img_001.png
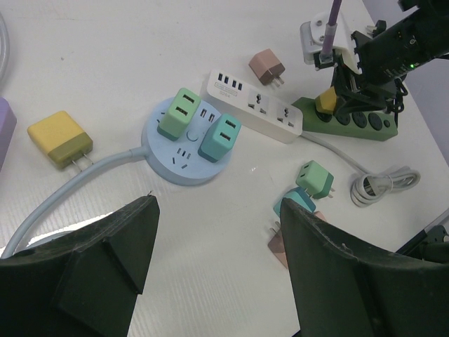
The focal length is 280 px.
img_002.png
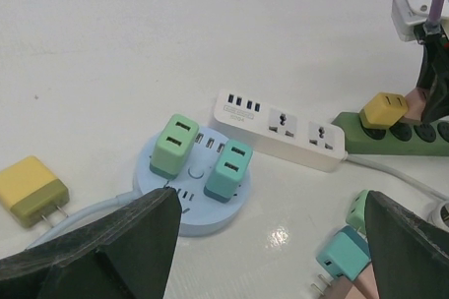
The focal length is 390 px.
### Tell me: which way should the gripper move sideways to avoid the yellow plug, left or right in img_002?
Left

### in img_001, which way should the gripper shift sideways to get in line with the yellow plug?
Left

